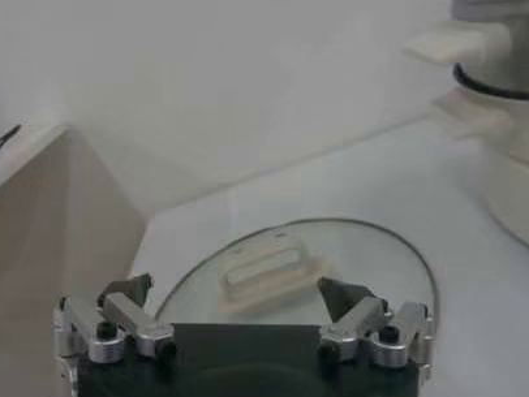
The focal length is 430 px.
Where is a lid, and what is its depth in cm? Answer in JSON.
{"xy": [250, 285], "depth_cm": 39.1}
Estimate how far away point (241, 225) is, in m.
0.573
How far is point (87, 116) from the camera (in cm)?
66.7
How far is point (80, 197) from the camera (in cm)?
71.9
